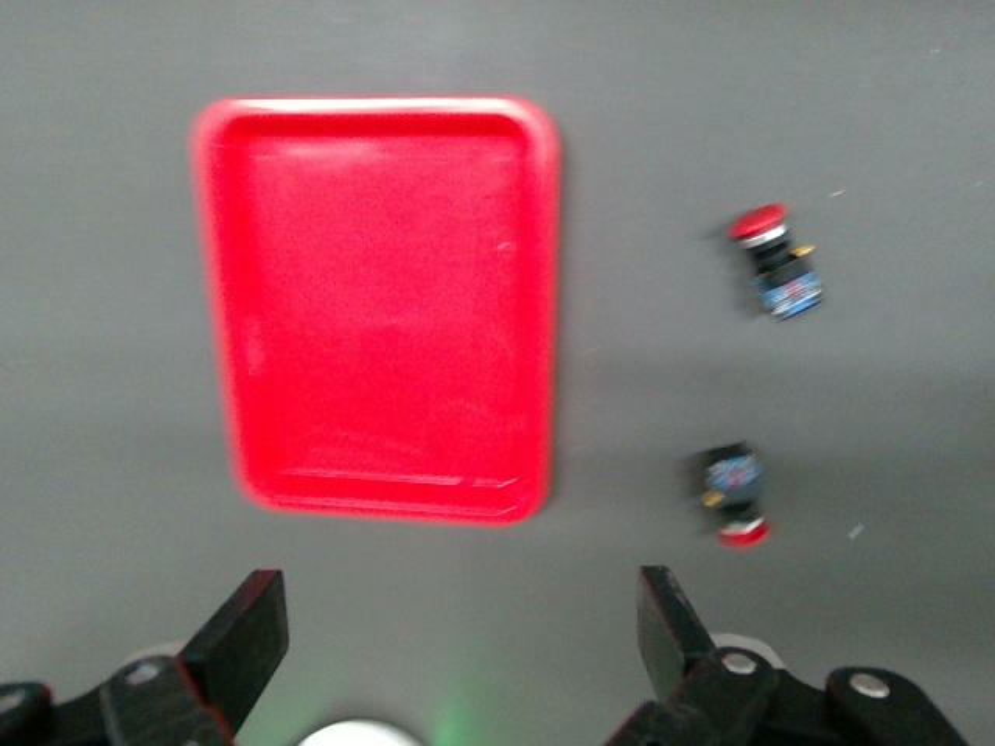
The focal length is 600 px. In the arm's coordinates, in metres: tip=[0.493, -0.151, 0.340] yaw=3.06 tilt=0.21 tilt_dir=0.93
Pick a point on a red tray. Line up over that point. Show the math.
Red tray: at (381, 229)
Where the gripper would land: (534, 349)
Gap right in the picture ≈ -0.119 m
Gap up in the picture ≈ 0.096 m
Picture right, in the arm's axes = (cos(yaw), sin(yaw)) = (cos(3.06), sin(3.06)) = (-0.997, 0.082)
Picture up, in the arm's axes = (-sin(yaw), cos(yaw)) = (-0.082, -0.997)
Move = gap right * picture right + gap up * picture up = -0.119 * (-0.997, 0.082) + 0.096 * (-0.082, -0.997) = (0.111, -0.105) m
New position = tip + move = (0.493, -0.151) + (0.111, -0.105) = (0.604, -0.256) m
Distance to move = sqrt(0.111^2 + (-0.105)^2) = 0.153 m
Lined up before moving (within 0.02 m)? 0.153 >= 0.02, so no
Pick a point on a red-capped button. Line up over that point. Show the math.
Red-capped button: at (765, 218)
Where the gripper would land: (534, 349)
Gap right in the picture ≈ 0.165 m
Gap up in the picture ≈ 0.099 m
Picture right, in the arm's axes = (cos(yaw), sin(yaw)) = (cos(3.06), sin(3.06)) = (-0.997, 0.082)
Picture up, in the arm's axes = (-sin(yaw), cos(yaw)) = (-0.082, -0.997)
Move = gap right * picture right + gap up * picture up = 0.165 * (-0.997, 0.082) + 0.099 * (-0.082, -0.997) = (-0.173, -0.085) m
New position = tip + move = (0.493, -0.151) + (-0.173, -0.085) = (0.320, -0.236) m
Distance to move = sqrt((-0.173)^2 + (-0.085)^2) = 0.193 m
Lined up before moving (within 0.02 m)? 0.193 >= 0.02, so no
